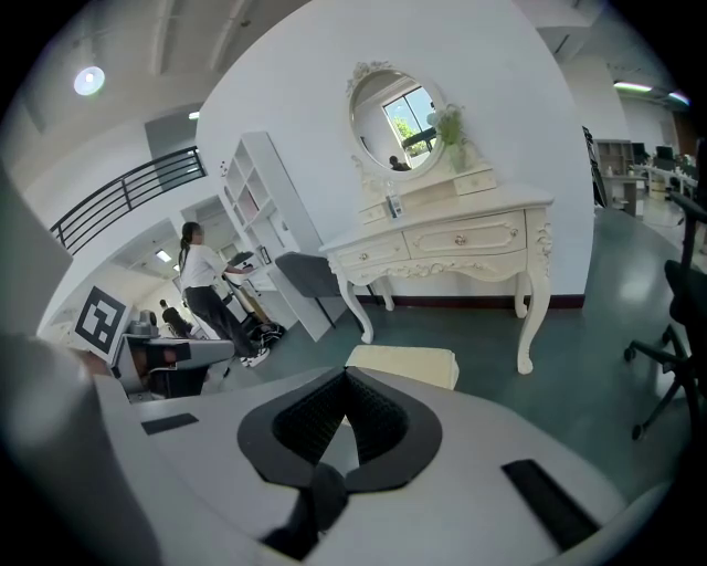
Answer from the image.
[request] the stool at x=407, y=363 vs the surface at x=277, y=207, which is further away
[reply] The surface at x=277, y=207, by depth.
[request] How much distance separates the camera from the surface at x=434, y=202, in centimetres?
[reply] About 68.7 cm.
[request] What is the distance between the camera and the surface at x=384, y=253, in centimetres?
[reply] It's roughly 68.4 cm from the lens.
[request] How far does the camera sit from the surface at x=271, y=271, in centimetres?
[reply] I'd say 115.0 cm.
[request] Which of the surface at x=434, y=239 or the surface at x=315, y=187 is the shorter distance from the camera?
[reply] The surface at x=434, y=239 is nearer.
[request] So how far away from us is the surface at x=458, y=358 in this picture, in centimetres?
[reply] It's 77.4 cm away.
